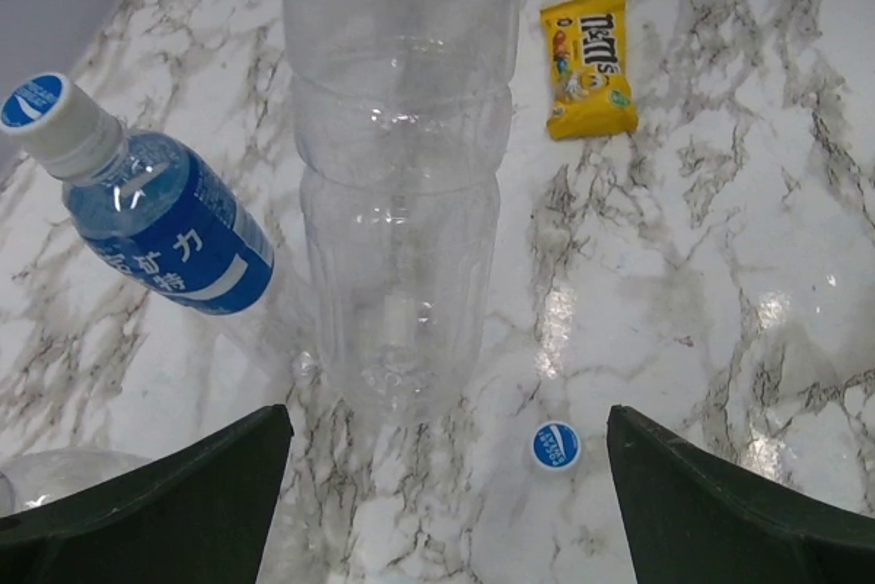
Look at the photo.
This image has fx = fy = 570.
I'm aiming for the blue label seen at 201,254: left or right from here? Use a full sentence.
Answer: For alignment with the blue label seen at 201,254, the direction of travel is left.
How far left or right should I steer the arm to line up with the yellow candy packet? Use a full sentence.
Answer: The TCP must translate sideways to align with the yellow candy packet, by 3.7 inches to the right.
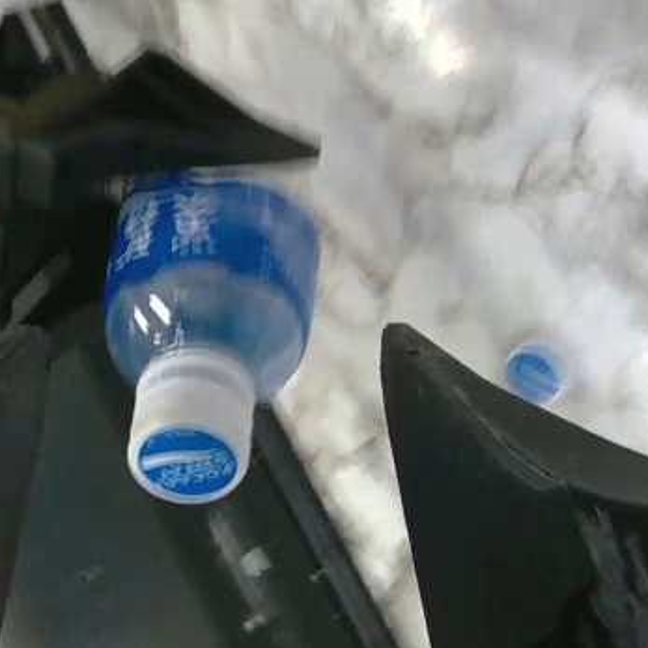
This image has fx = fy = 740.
How far left or right should I steer the arm to line up with the cap seen at 195,393? Use a full sentence.
Answer: The TCP must translate sideways to align with the cap seen at 195,393, by 0.2 inches to the left.
